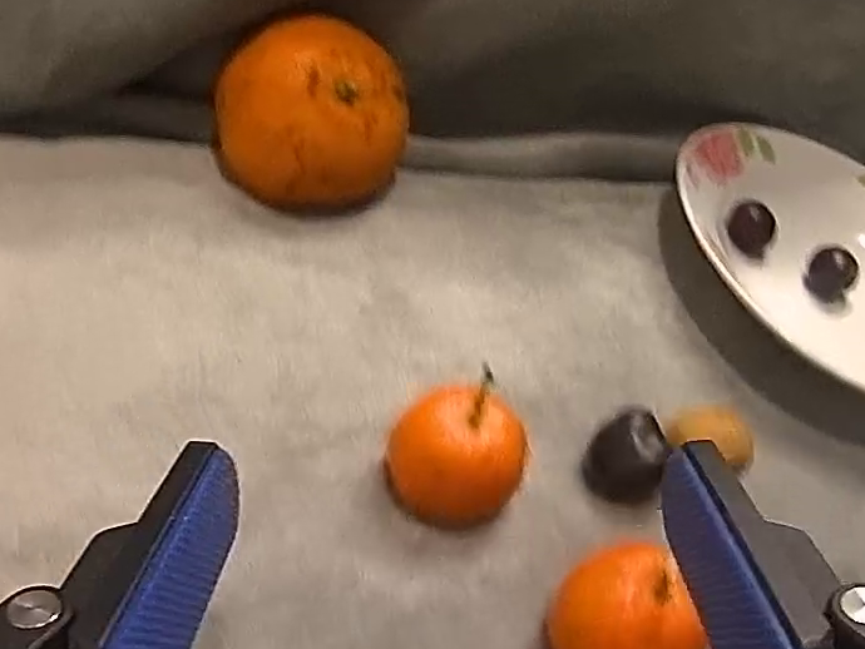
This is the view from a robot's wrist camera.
Treated as a south-up map, would the brown fruit at x=310, y=100 lie to the south of the small orange at x=623, y=627? Return JSON. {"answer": "yes"}
Horizontally in the camera view, the space between the small orange at x=623, y=627 and the brown fruit at x=310, y=100 lies on which side of the small orange at x=623, y=627, left or right? Return JSON. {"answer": "left"}
Suppose each object is pasted where the other one was. Is the brown fruit at x=310, y=100 now to the right or left of the small orange at x=623, y=627? Return JSON. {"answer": "right"}
Which of the brown fruit at x=310, y=100 or the small orange at x=623, y=627 has the larger y coordinate if y increases downward in the image? Return JSON. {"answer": "the small orange"}
